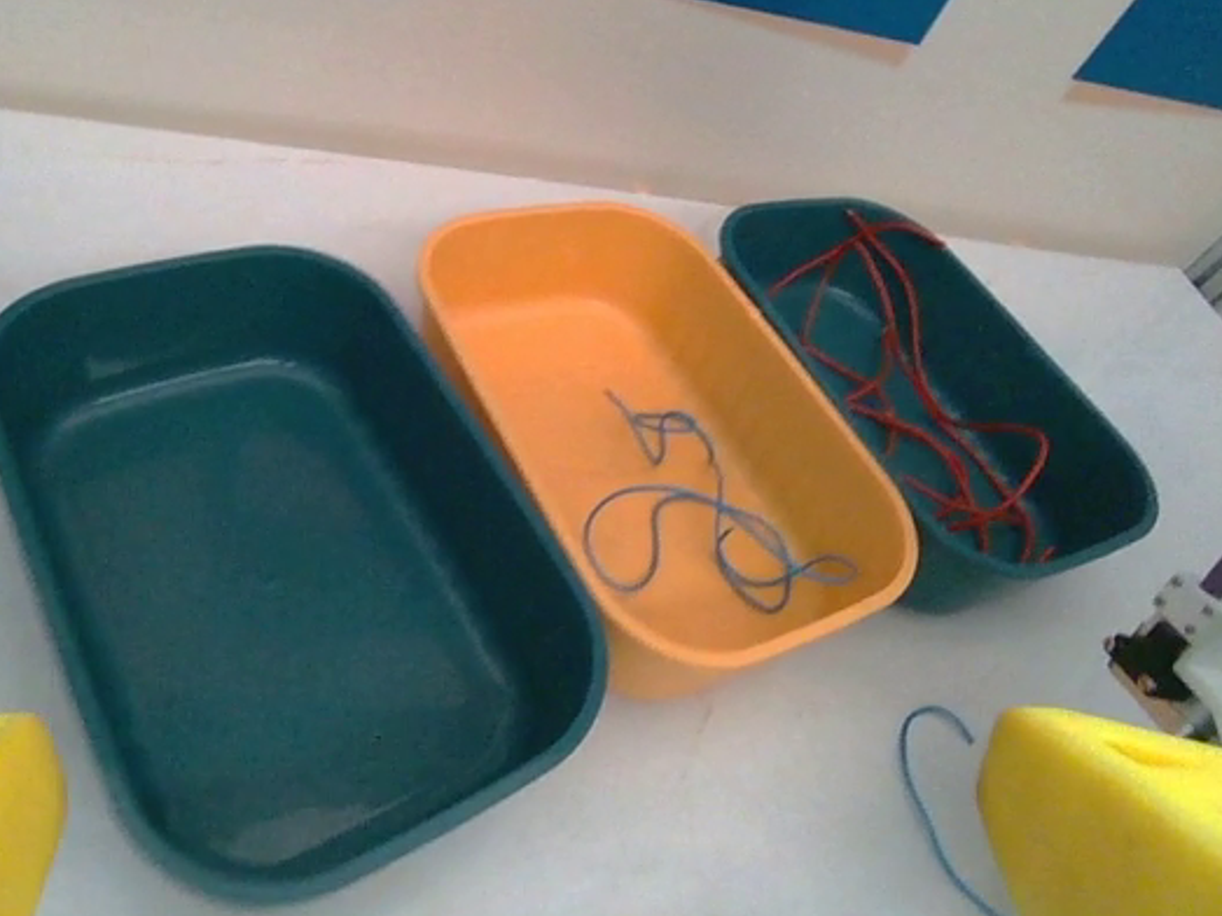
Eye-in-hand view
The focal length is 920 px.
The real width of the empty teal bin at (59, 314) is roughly 16 cm.
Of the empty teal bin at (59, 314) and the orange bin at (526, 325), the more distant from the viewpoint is the orange bin.
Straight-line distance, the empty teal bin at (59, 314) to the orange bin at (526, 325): 23 cm.
